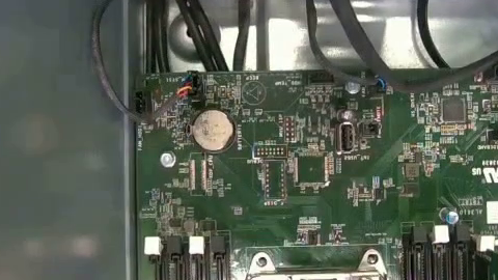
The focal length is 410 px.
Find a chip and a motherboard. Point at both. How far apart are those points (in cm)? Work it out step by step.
Chip: at (453, 107), depth ≈ 21.4 cm
Motherboard: at (455, 208), depth ≈ 21.2 cm
Gap in the image plane ≈ 5.3 cm
Depth gap = 21.4 - 21.2 = 0.2 cm
Straight-line distance = √(gap in the image plane² + depth gap²) = √(5.3² + 0.2²) = 5.3 cm
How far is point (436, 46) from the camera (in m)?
0.228
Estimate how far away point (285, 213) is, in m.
0.211
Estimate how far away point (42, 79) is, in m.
0.133
